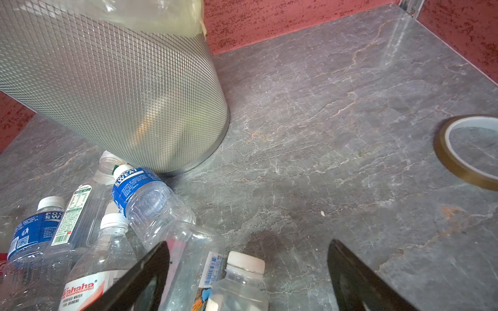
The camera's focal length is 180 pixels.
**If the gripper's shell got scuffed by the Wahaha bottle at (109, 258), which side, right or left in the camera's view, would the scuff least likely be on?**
Right

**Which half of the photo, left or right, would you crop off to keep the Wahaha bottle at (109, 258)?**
Right

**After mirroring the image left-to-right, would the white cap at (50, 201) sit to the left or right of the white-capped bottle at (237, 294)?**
Right

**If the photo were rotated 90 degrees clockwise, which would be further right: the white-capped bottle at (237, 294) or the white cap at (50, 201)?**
The white cap

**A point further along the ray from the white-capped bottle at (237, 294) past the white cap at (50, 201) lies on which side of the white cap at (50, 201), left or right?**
Left

